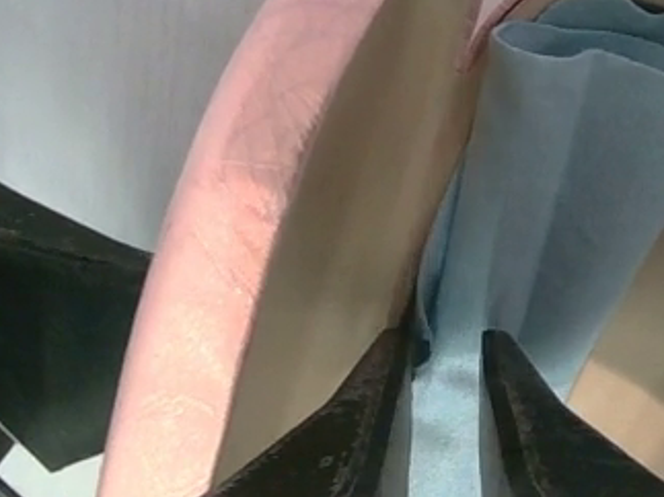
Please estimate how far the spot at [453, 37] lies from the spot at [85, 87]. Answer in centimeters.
12.5 centimeters or so.
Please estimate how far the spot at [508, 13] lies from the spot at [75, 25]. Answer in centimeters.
11.9 centimeters or so.
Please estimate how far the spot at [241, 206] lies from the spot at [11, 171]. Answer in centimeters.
17.7 centimeters or so.
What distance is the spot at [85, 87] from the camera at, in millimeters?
221 millimeters, roughly.
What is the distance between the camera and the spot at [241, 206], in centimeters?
It's 9.5 centimeters away.
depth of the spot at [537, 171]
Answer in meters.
Depth: 0.126 meters.
